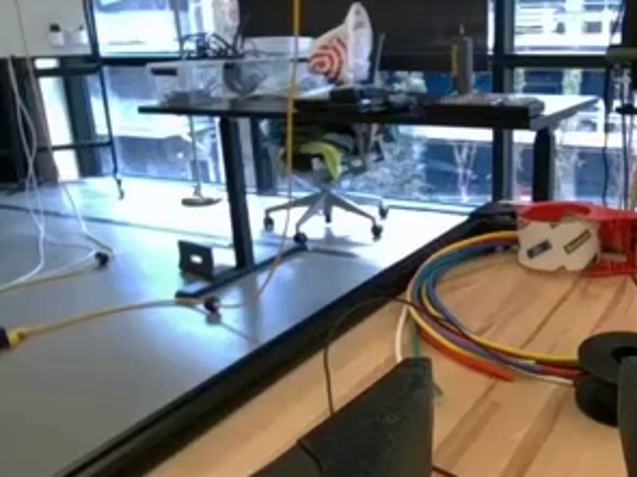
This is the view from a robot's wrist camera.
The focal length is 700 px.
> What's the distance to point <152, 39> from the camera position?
443.3 centimeters
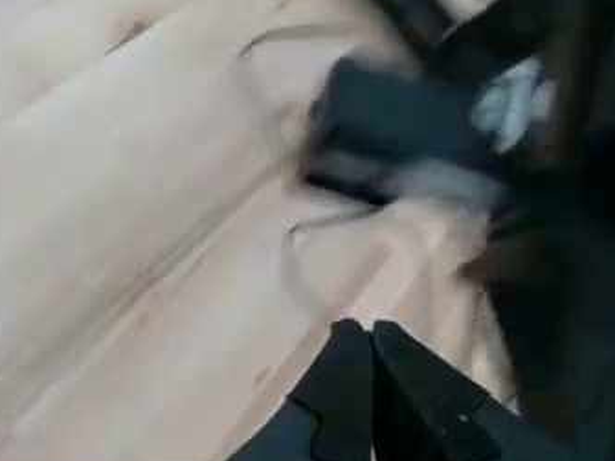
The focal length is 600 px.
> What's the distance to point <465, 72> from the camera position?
53.6 centimeters
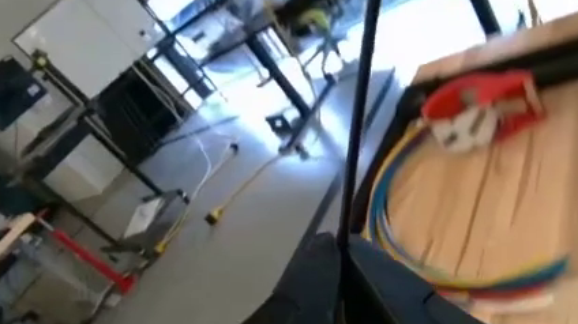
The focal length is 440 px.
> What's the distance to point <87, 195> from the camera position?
368.4 centimeters
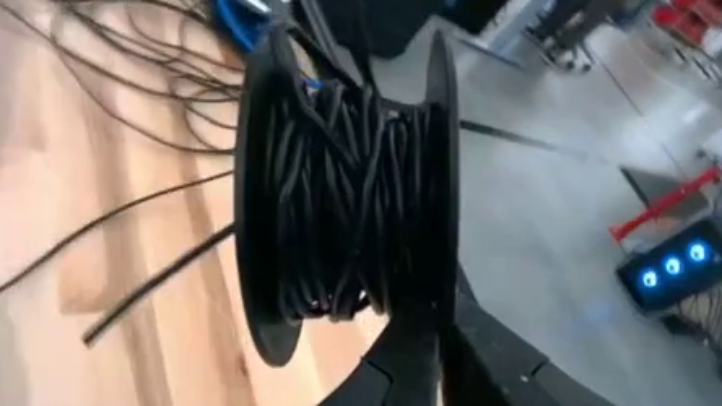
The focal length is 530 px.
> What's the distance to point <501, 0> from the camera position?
319.1 centimeters
